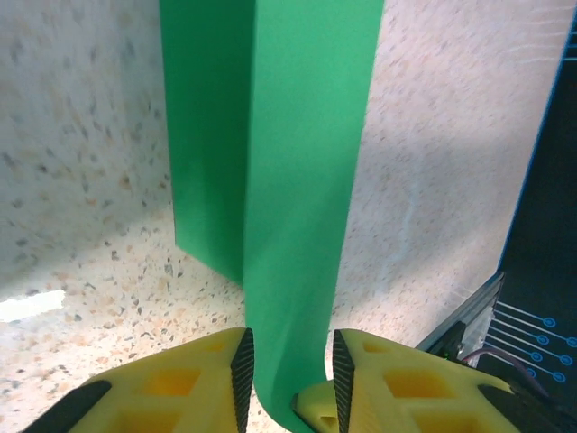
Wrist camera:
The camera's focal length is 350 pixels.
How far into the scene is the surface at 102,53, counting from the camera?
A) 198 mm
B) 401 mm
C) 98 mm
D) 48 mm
C) 98 mm
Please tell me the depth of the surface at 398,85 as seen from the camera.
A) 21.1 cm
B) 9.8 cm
A) 21.1 cm
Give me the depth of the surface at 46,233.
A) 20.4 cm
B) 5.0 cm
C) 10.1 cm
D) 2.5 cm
C) 10.1 cm
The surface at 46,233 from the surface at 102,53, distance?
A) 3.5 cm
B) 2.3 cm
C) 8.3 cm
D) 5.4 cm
D) 5.4 cm
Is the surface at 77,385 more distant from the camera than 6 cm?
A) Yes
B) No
A) Yes
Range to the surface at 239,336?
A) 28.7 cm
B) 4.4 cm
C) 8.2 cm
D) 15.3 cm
C) 8.2 cm
